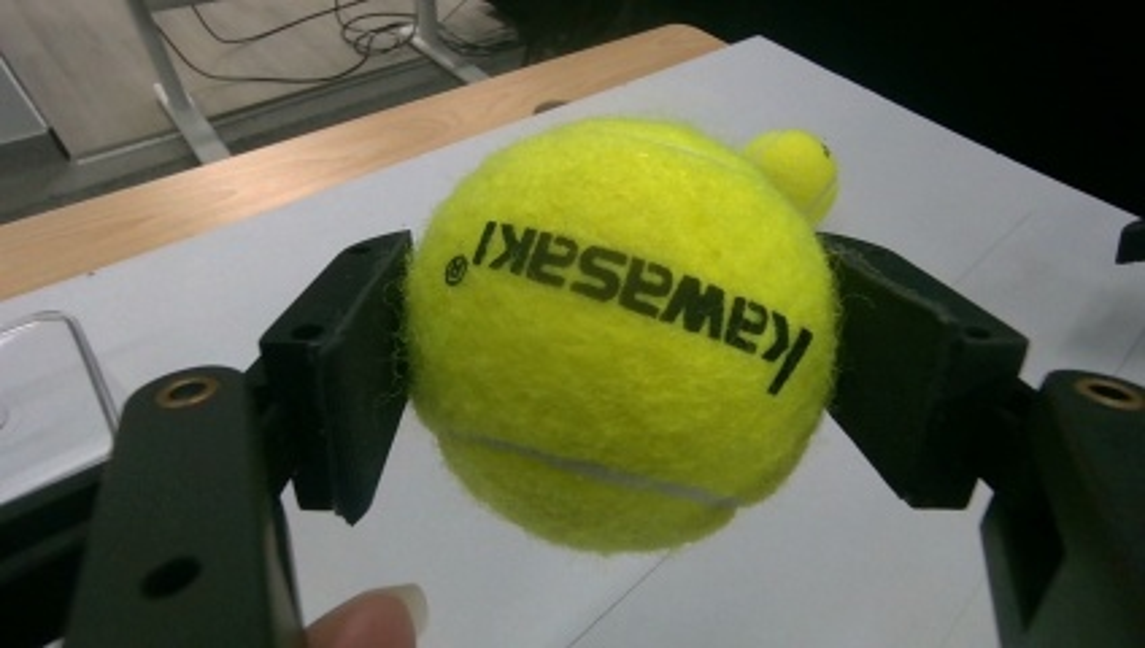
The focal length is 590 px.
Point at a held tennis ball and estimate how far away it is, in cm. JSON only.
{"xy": [622, 330], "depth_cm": 7.7}
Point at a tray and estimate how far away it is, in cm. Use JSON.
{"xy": [55, 392], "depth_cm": 25.9}
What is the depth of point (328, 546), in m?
0.220
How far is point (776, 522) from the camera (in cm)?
24.7
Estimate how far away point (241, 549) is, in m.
0.052
